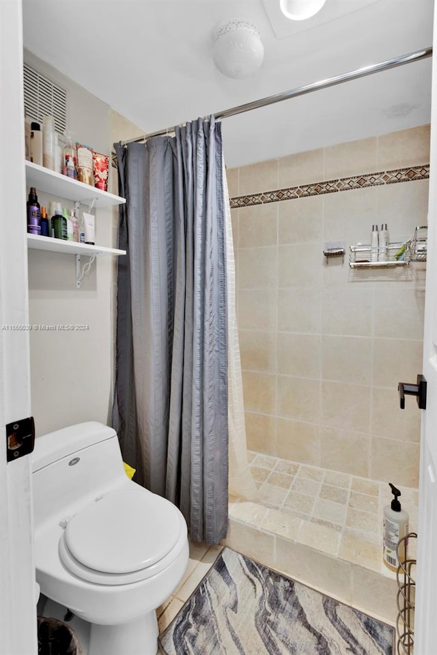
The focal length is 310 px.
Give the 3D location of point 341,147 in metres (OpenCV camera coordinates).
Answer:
(0.76, -1.12, 1.95)

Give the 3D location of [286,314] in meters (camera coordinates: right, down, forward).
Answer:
(0.47, -0.09, 2.18)

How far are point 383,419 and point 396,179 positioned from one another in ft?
4.70

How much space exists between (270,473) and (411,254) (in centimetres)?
160

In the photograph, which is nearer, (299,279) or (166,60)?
(166,60)

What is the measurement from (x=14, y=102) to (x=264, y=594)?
1.85m

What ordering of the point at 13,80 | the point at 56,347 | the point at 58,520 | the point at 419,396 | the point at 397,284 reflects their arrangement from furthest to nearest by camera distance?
the point at 397,284 > the point at 56,347 > the point at 58,520 > the point at 419,396 > the point at 13,80

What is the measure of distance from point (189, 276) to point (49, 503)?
109 cm

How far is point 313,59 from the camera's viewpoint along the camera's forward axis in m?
1.30

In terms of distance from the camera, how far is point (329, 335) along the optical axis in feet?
6.73

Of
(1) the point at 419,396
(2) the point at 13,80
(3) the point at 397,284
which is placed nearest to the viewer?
(2) the point at 13,80

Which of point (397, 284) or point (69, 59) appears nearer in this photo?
point (69, 59)

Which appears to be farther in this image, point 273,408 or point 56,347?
point 273,408

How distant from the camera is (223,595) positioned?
136cm

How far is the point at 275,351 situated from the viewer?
2232mm

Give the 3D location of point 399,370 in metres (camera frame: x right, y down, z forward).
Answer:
(1.07, 0.25, 1.87)

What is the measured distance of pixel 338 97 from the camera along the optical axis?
60.2 inches

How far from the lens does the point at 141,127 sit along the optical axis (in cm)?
185

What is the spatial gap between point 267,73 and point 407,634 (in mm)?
2260

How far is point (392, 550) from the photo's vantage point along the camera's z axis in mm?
1265

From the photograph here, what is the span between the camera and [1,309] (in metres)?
0.54

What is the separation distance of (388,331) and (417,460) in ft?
2.54

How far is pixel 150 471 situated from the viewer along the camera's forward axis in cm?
165
